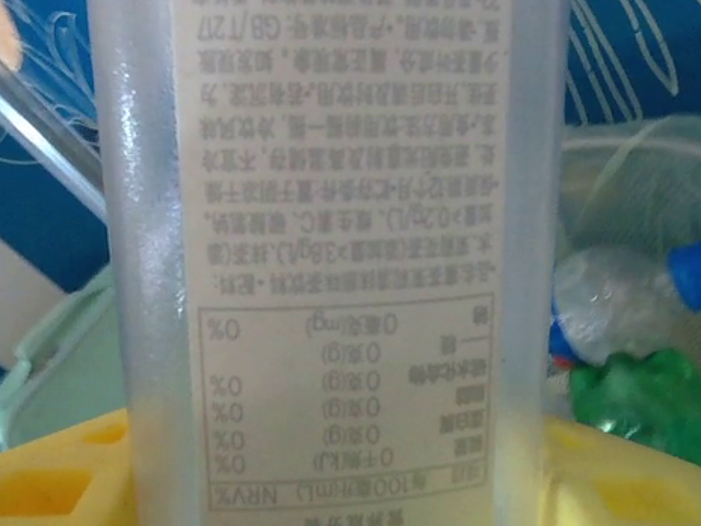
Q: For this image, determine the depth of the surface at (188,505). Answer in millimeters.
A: About 64 millimeters
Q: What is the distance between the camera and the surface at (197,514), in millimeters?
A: About 64 millimeters
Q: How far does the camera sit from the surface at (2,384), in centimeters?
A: About 62.4 centimeters
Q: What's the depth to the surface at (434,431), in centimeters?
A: About 6.4 centimeters
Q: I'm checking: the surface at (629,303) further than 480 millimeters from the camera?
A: No
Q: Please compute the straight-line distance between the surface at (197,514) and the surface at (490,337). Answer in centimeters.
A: About 3.7 centimeters
